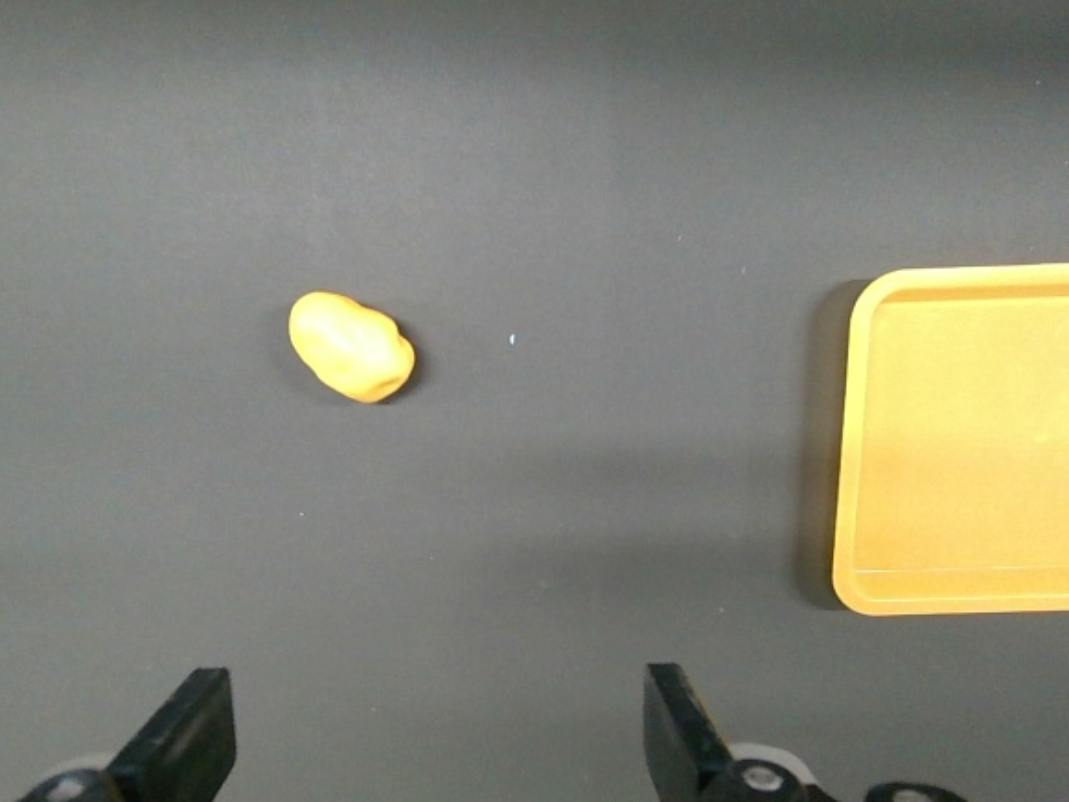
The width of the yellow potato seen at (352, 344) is 0.061 metres.
